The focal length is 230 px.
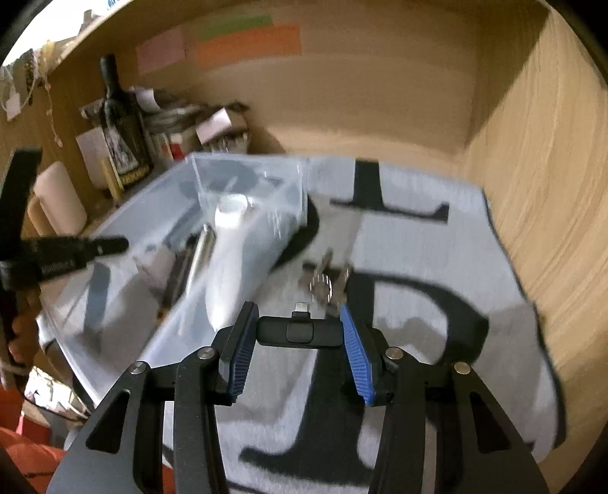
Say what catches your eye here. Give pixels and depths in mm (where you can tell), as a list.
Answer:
- dongle-like adapter (298, 333): 113 mm
- clear plastic bin (152, 334)
- grey mat (437, 247): 237 mm

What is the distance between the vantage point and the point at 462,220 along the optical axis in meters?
0.266

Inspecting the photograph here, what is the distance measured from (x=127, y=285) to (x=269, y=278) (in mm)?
168

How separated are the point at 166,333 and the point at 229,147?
34.9cm

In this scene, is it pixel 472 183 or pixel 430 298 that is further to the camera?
pixel 472 183

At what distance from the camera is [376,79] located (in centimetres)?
30.2

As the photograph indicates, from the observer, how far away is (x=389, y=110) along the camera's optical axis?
337 mm

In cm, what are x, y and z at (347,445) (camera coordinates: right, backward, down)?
(3.2, -11.2, 12.6)

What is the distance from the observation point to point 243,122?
0.397 m

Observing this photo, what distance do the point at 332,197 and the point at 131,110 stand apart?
14.30 inches

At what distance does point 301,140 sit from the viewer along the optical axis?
1.371 feet

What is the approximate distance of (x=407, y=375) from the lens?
63 millimetres

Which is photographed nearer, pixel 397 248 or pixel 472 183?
pixel 397 248

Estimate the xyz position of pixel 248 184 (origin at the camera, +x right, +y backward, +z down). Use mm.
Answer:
(-59, -267, -80)

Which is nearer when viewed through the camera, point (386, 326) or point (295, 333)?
point (295, 333)

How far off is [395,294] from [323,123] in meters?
0.336

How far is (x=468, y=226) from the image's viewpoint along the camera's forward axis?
256 mm

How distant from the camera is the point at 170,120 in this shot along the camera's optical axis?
31.1 cm
